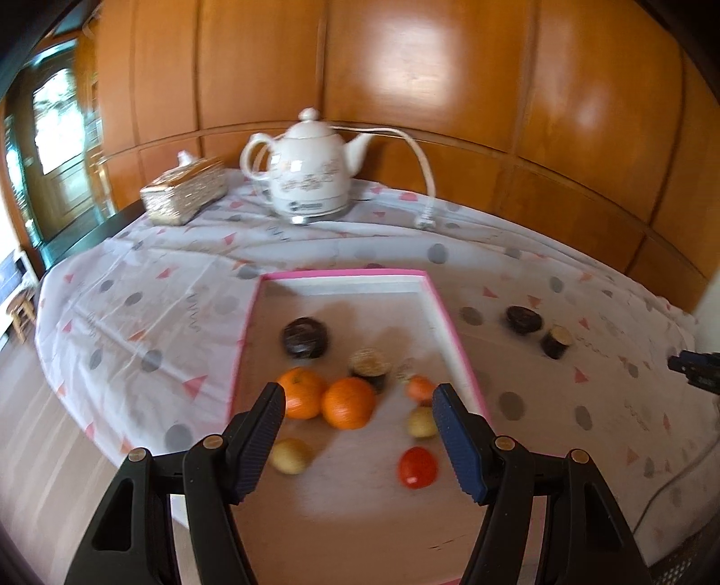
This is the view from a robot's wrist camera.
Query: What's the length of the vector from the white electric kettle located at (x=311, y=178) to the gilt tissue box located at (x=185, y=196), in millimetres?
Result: ~276 millimetres.
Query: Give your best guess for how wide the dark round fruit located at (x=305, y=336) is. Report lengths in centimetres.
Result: ~4.3 centimetres.
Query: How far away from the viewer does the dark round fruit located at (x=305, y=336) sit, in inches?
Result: ~9.4 inches.
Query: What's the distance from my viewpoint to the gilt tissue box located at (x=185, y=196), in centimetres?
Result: ~44.1 centimetres.
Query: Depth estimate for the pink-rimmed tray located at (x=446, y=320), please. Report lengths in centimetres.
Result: ~25.8 centimetres.
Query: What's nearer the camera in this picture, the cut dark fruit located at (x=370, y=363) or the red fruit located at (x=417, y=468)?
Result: The red fruit.
